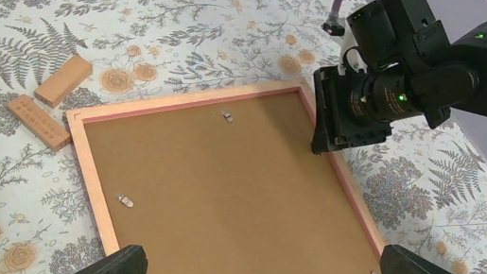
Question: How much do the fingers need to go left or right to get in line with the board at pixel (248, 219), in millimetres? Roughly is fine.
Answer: 27 millimeters to the left

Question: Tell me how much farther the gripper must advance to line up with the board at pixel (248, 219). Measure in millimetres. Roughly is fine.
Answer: Roughly 223 millimeters

